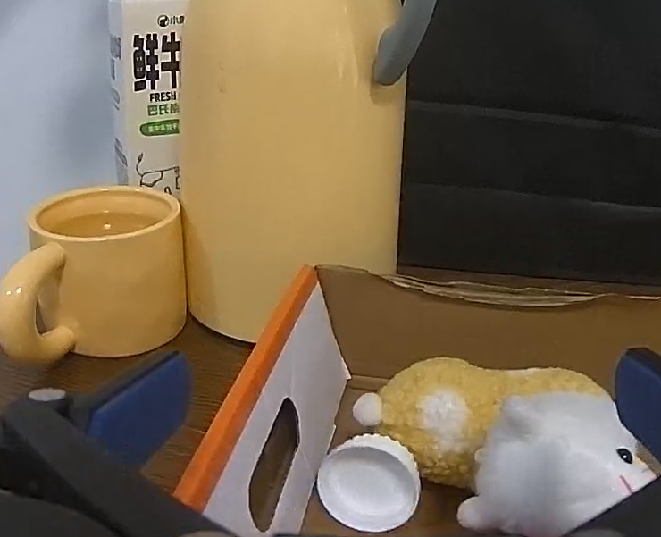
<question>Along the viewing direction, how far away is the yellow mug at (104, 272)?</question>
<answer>35.7 centimeters.</answer>
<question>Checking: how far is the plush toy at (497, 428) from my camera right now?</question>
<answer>20.4 centimeters.</answer>
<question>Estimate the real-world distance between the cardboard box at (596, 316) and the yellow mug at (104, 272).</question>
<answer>26.2 centimeters.</answer>
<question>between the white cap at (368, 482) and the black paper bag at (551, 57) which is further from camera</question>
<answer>The black paper bag.</answer>
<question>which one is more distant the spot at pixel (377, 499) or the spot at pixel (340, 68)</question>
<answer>The spot at pixel (340, 68).</answer>
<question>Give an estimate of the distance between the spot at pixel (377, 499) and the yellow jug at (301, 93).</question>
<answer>20.6 centimeters.</answer>
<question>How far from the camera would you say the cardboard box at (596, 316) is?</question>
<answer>31.7 centimeters.</answer>
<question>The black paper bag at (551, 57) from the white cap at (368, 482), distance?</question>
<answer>33.6 centimeters.</answer>
